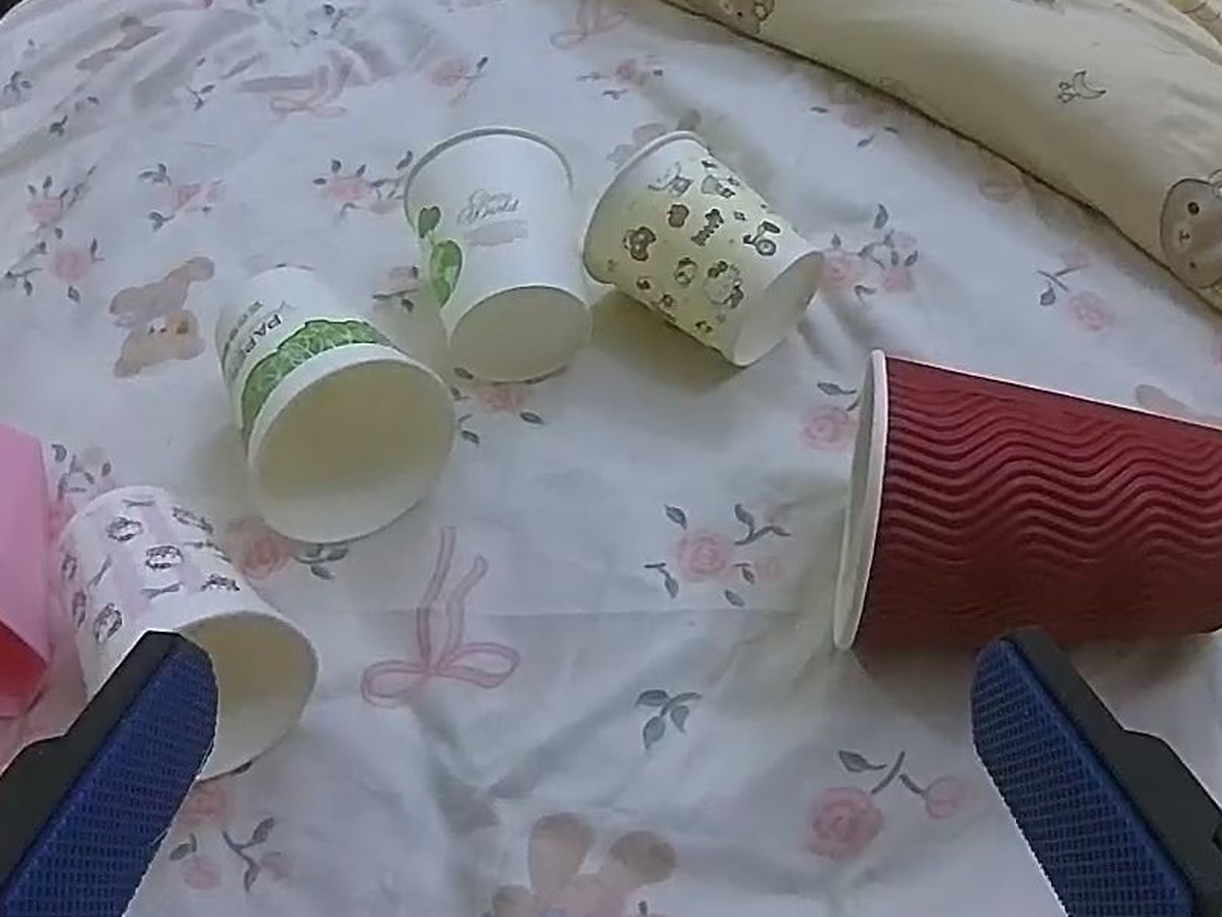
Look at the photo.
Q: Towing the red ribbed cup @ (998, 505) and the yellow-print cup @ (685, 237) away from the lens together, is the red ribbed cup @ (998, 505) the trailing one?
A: Yes
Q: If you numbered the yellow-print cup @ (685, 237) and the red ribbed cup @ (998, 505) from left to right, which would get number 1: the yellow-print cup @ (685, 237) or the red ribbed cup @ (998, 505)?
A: The yellow-print cup
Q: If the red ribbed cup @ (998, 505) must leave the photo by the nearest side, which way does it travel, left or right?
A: Right
